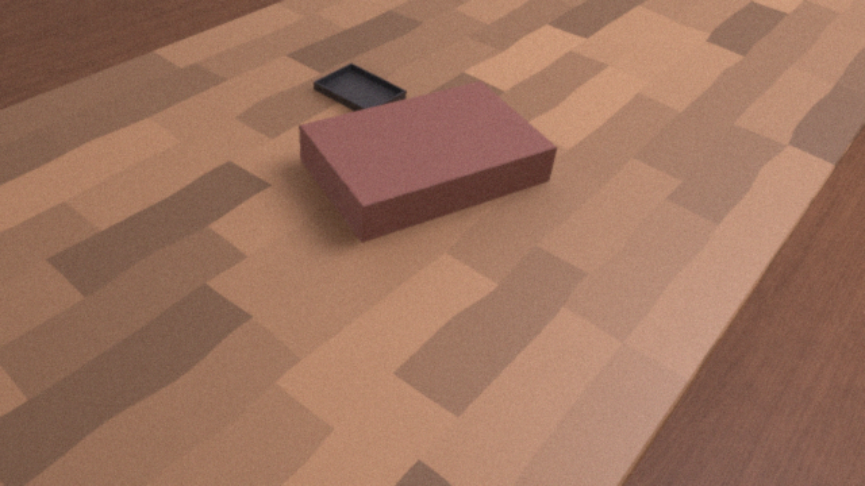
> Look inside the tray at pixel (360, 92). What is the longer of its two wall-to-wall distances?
7.7 centimeters
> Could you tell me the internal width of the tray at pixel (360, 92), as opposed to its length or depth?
5.5 centimeters
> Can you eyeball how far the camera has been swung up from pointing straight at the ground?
48 degrees
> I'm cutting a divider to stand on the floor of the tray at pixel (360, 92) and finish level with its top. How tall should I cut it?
0.8 centimeters
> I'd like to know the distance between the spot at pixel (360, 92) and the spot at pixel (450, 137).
16.2 centimeters
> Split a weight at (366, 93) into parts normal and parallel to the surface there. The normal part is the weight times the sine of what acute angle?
90 degrees
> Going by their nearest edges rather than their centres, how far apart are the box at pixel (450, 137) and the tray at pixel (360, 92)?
3.6 centimeters
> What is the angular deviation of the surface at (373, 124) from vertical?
90 degrees
